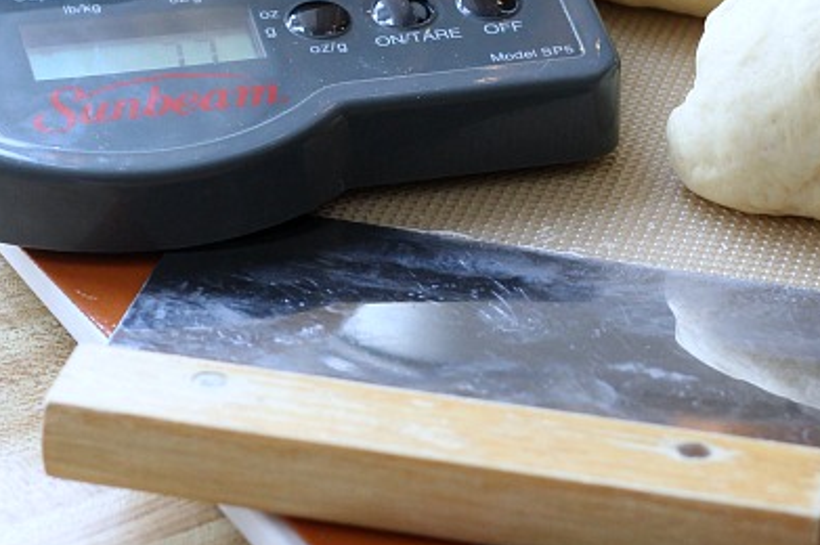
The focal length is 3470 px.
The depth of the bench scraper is six hundred fifty-six millimetres.
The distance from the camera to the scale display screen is seven hundred twenty-five millimetres.
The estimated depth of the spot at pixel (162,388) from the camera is six hundred forty-nine millimetres.
